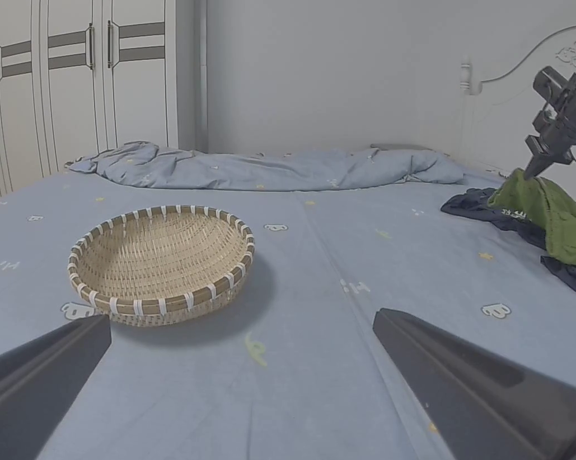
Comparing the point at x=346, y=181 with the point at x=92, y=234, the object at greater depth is the point at x=346, y=181.
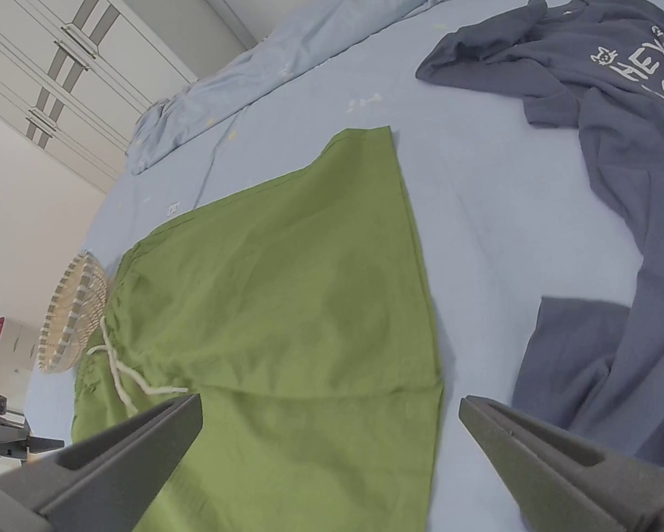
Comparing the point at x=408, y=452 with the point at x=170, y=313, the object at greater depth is the point at x=170, y=313.
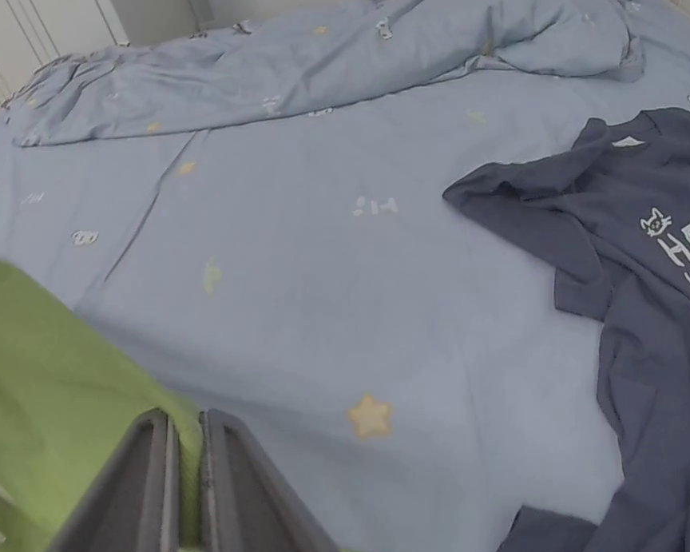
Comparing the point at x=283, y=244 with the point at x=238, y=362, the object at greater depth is the point at x=283, y=244.
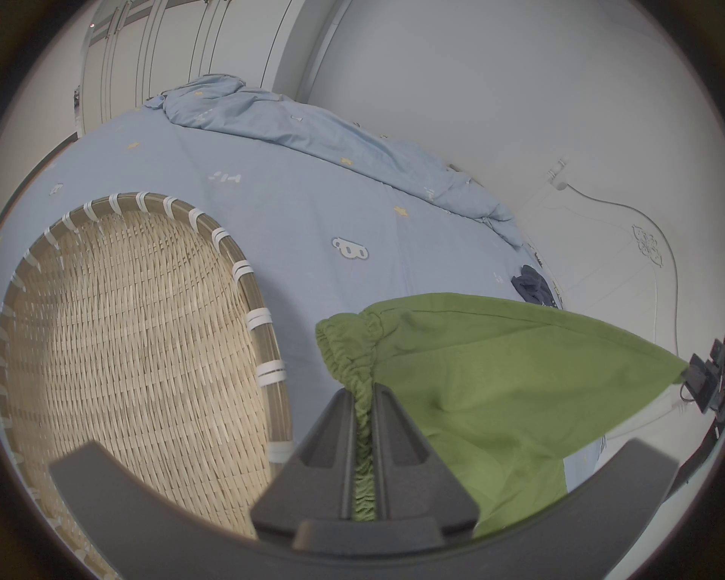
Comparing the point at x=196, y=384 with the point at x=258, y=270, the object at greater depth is the point at x=258, y=270.
